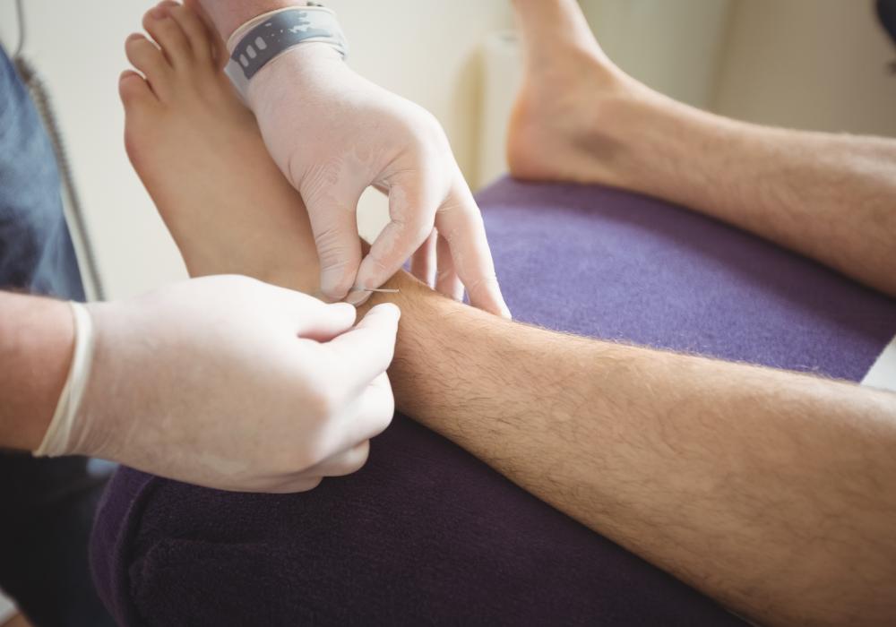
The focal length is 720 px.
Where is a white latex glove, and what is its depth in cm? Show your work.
Position in the image: (236, 386)
Edge pixels: (85, 389), (386, 383)
Apparent span = sqrt((386 - 85)^2 + (389 - 383)^2) = 301 px
True span ≈ 13.0 cm
Depth = focal length * true span / apparent span = 720 * 13.0 / 301 = 31.1 cm
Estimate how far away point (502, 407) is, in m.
0.392
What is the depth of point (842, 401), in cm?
33.4
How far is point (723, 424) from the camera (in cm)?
34.2
